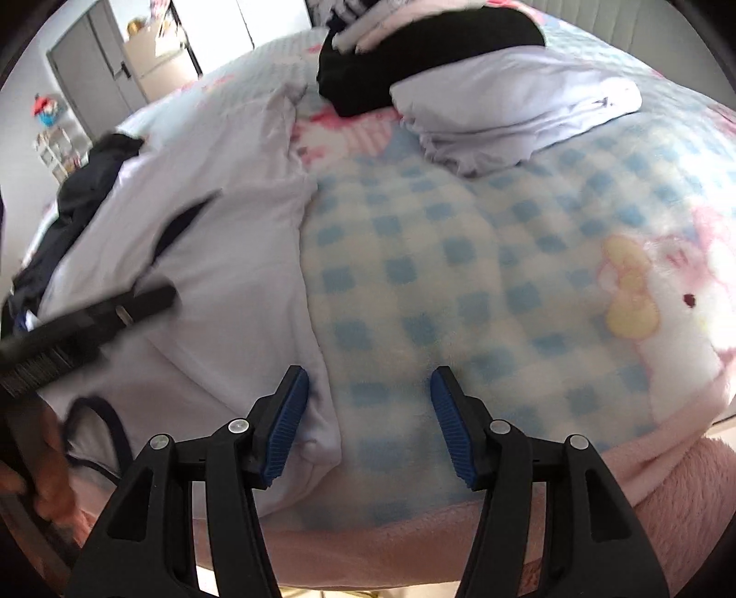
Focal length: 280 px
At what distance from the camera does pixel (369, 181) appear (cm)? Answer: 17.5
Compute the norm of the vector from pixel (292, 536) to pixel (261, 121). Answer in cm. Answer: 34.9
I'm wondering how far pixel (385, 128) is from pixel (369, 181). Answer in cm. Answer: 9.9
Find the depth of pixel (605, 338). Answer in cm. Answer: 9.1
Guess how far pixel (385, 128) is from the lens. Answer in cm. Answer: 22.8
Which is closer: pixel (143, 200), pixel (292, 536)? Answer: pixel (292, 536)
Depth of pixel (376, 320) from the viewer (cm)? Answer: 12.1
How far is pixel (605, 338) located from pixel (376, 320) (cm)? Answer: 10.6
